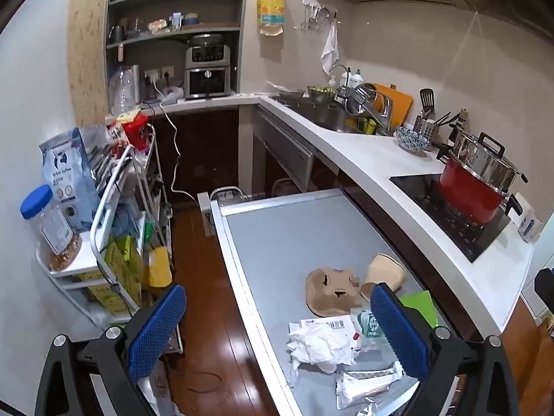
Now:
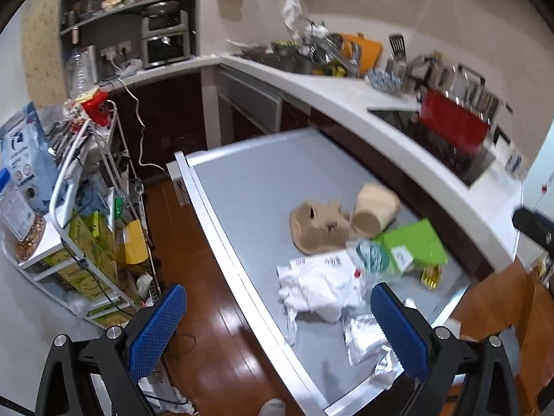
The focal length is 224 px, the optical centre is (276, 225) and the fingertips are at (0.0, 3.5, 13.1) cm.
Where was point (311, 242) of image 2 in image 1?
[321, 304]
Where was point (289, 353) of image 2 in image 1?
[288, 393]
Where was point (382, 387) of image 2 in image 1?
out of view
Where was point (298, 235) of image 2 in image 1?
[311, 297]
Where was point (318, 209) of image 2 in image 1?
[331, 277]
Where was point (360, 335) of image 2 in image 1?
[349, 386]
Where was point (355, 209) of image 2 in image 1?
[365, 277]
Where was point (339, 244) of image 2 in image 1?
[345, 309]
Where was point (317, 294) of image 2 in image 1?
[318, 352]
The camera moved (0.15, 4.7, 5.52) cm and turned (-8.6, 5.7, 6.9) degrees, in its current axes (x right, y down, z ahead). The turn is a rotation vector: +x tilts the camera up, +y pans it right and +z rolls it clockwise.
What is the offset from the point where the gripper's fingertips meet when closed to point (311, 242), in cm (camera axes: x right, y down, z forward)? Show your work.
Same point in image 1: (321, 304)
Lens distortion: too large to triangulate
Depth ~ 32.7 cm
Right of the camera = (x - centre x) * depth / focal length = (311 - 276) * 32.7 / 224 = 5.1 cm
Down from the camera = (y - centre y) * depth / focal length = (242 - 225) * 32.7 / 224 = 2.5 cm
From the fingertips = (right, down, depth) - fingertips = (5.1, 2.5, 32.7) - (0.0, 3.5, 13.1) = (5.1, -1.0, 19.6) cm
Is that point where the fingertips would close? no
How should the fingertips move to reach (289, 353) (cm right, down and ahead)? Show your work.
Same point in image 1: (288, 393)
Lens distortion: too large to triangulate
Depth ~ 23.7 cm
Right of the camera ~ 1.6 cm
Down from the camera ~ 15.4 cm
From the fingertips = (right, down, depth) - fingertips = (1.6, 15.4, 23.7) - (0.0, 3.5, 13.1) = (1.6, 11.9, 10.6) cm
Is that point where the fingertips would close? no
